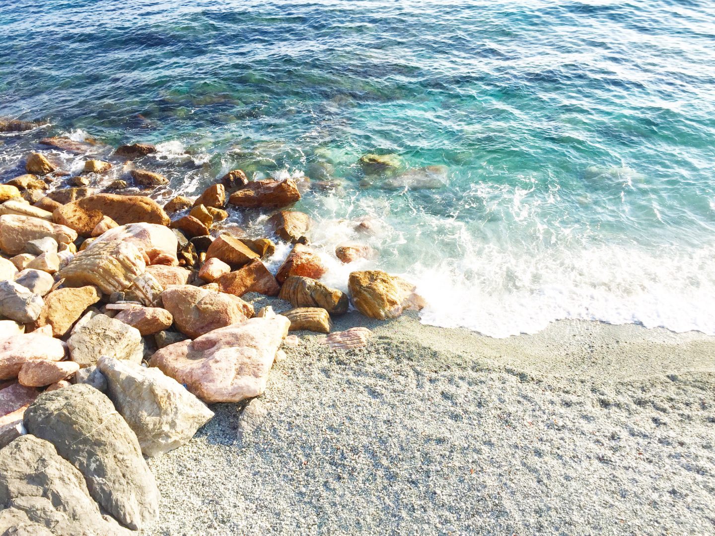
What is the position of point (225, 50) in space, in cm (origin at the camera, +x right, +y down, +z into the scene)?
(-591, -969, 2053)

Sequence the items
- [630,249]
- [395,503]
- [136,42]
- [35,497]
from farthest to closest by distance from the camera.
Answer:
1. [136,42]
2. [630,249]
3. [395,503]
4. [35,497]

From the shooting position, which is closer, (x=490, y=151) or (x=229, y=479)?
(x=229, y=479)

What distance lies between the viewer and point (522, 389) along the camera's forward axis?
6.42 meters

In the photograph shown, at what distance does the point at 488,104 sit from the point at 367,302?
1077 centimetres

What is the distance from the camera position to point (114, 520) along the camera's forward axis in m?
4.32

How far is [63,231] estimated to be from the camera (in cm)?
950

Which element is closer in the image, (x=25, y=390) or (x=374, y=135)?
(x=25, y=390)

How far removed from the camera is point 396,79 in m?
17.6

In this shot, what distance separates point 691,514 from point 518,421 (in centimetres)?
189

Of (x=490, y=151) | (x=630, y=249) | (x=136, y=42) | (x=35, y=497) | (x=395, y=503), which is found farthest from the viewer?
(x=136, y=42)

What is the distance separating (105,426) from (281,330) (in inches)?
110

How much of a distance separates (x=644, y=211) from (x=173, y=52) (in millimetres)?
19721

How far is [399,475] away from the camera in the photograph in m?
5.17

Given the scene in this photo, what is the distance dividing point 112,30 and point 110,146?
12.7m

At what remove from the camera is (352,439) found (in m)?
5.58

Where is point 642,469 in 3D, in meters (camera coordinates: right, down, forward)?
(3.29, 2.33, 5.30)

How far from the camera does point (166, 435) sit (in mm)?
5234

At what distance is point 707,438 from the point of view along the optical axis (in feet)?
18.9

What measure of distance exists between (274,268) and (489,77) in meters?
12.4

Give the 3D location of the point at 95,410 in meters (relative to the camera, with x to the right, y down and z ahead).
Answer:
(-2.69, 1.46, 4.71)

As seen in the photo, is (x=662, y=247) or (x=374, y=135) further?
(x=374, y=135)

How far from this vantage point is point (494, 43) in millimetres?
20109
